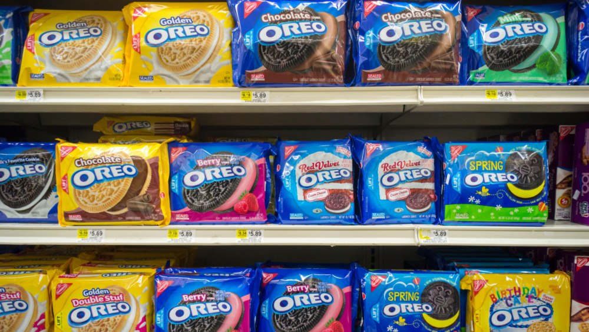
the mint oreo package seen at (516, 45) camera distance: 32.4 inches.
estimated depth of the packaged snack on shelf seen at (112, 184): 32.2 inches.
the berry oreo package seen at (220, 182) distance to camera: 33.0 inches.
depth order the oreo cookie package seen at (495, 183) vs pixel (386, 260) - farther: Pixel (386, 260).
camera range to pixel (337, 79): 32.1 inches.
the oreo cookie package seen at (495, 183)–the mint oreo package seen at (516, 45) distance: 11.8 inches.
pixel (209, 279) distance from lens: 32.8 inches.
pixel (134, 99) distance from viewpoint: 31.5 inches.
